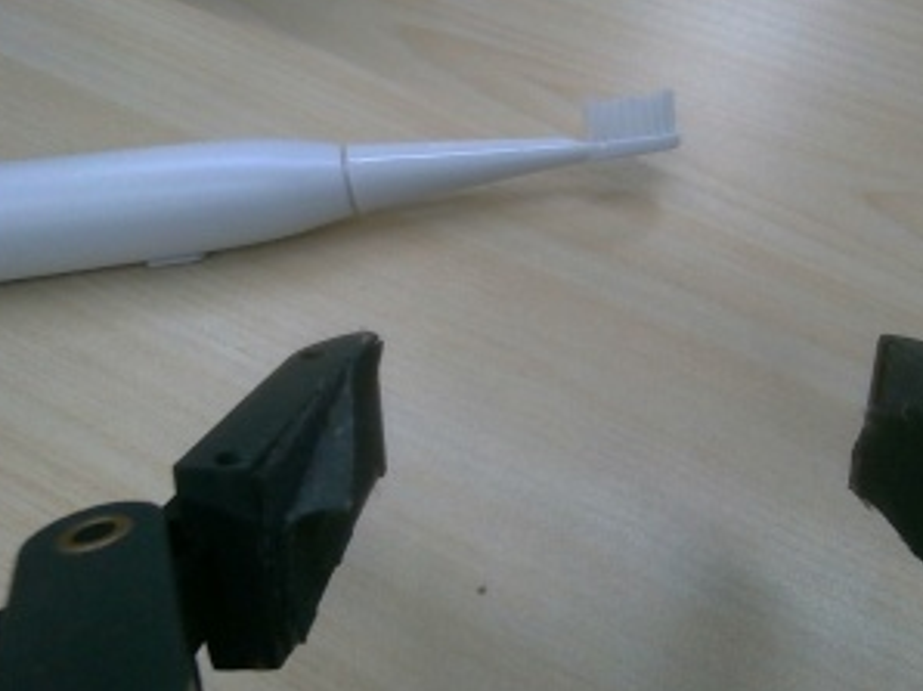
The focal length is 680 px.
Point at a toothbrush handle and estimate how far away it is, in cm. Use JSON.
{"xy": [32, 218], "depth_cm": 14.8}
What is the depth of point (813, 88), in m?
0.197
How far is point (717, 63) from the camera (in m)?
0.201
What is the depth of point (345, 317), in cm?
15.4
